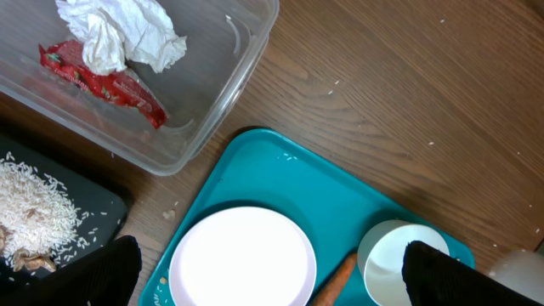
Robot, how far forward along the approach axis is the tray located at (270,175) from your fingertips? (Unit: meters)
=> 0.236 m.
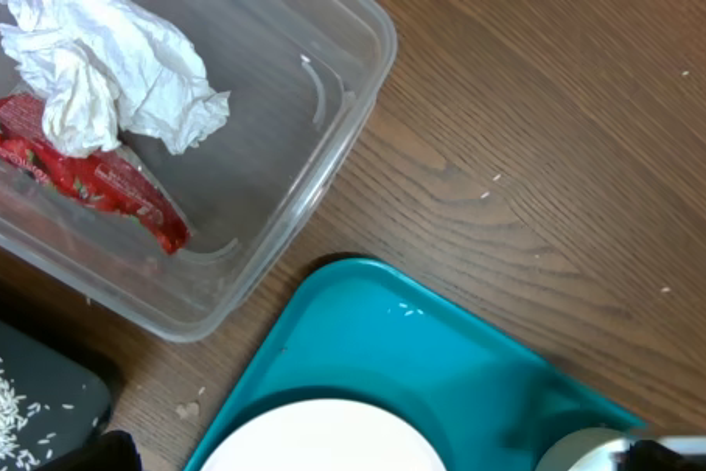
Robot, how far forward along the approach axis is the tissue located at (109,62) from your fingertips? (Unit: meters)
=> 0.225 m.
